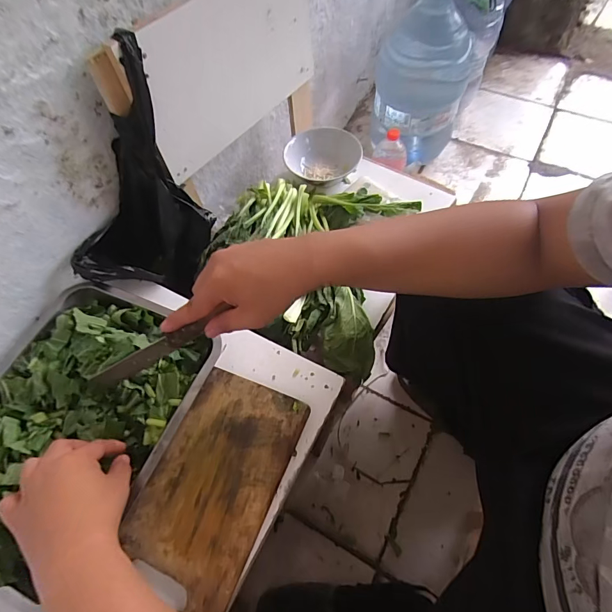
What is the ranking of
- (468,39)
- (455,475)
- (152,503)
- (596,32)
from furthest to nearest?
(596,32) → (468,39) → (455,475) → (152,503)

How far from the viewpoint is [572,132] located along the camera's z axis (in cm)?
119.0

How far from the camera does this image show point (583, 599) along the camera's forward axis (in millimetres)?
309

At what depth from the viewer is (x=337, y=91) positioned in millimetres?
1108

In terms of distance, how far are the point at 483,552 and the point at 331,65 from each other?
106.4 centimetres

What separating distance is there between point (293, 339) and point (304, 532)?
0.39 metres

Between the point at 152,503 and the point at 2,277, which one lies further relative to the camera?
the point at 2,277

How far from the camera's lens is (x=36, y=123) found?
464mm

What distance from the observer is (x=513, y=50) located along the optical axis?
1.30 metres

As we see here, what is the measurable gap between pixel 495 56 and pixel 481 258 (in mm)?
1244

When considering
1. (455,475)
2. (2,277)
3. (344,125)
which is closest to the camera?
(2,277)

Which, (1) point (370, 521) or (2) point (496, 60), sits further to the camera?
(2) point (496, 60)

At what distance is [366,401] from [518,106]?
42.60 inches

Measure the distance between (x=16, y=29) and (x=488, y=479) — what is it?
73.6cm

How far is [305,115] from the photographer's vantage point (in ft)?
3.39

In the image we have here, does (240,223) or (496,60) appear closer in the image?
(240,223)

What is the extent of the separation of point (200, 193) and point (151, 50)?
28.0 cm

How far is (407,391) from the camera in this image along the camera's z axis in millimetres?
863

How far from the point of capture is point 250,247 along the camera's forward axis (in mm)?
386

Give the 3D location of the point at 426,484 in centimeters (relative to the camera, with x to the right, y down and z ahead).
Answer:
(23.3, 34.4, 76.4)

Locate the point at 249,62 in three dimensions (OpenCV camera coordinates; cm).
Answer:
(-8.7, -38.0, 61.7)

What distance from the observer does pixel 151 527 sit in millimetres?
437

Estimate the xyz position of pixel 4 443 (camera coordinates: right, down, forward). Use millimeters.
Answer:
(-344, 157, 451)
